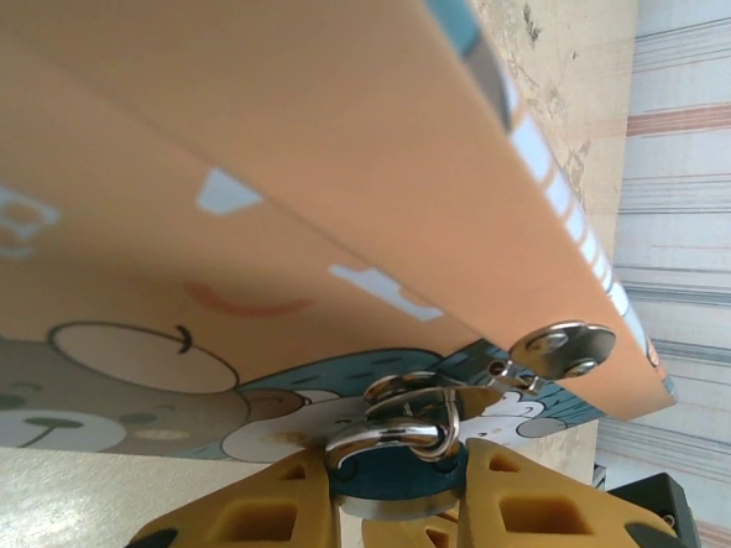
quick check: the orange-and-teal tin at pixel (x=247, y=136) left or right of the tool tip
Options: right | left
left

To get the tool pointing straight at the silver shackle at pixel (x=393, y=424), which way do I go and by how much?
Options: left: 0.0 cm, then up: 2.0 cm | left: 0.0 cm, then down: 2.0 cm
left: 0.0 cm, then up: 2.0 cm

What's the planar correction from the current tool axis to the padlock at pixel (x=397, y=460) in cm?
right: 0.0 cm, then up: 1.1 cm

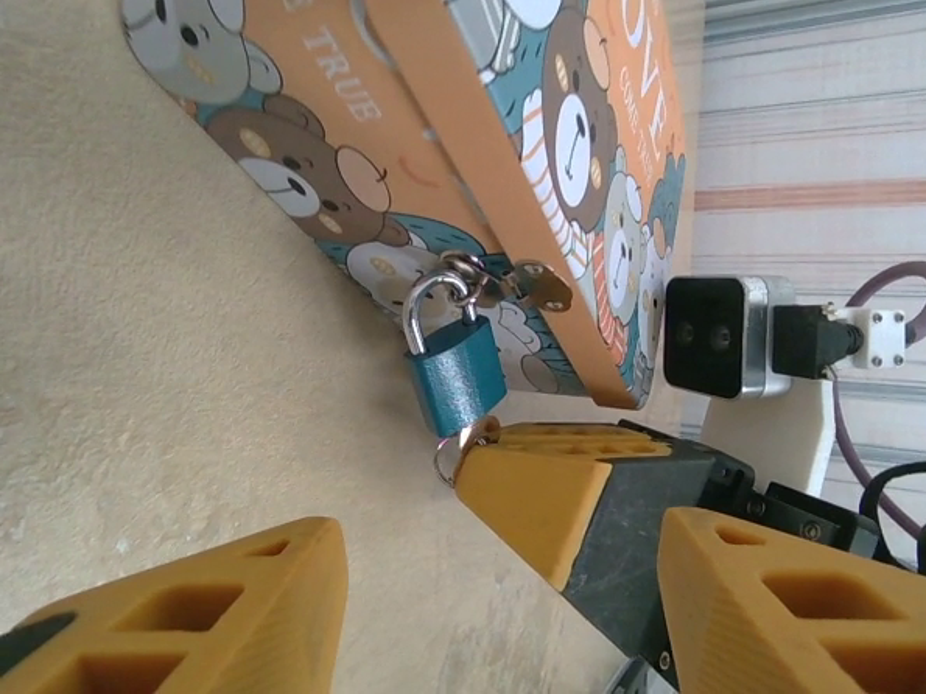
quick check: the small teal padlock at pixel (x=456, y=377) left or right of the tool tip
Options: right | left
left

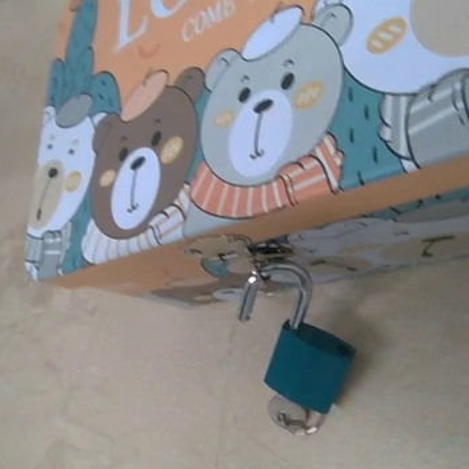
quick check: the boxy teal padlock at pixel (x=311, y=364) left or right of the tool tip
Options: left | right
right

